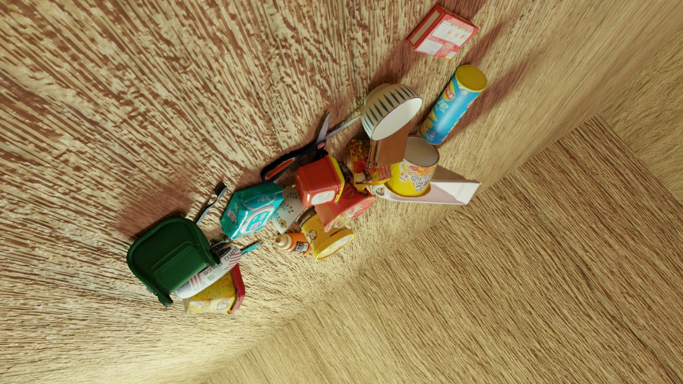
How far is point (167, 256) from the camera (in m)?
0.80
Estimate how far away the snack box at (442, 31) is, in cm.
83.5
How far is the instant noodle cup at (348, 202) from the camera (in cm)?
110.4
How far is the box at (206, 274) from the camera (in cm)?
103.8
